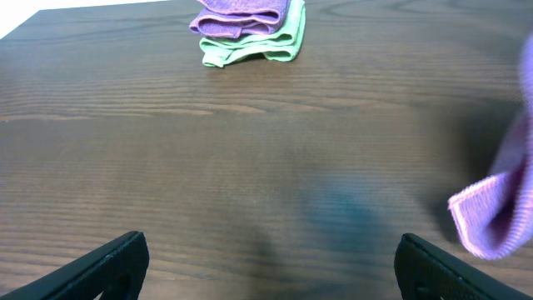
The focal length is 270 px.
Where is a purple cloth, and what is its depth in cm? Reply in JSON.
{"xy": [230, 17], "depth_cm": 34.6}
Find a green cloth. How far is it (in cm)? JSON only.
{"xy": [278, 45], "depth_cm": 36.1}
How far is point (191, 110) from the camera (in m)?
0.326
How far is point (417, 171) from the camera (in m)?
0.244
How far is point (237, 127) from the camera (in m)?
0.300
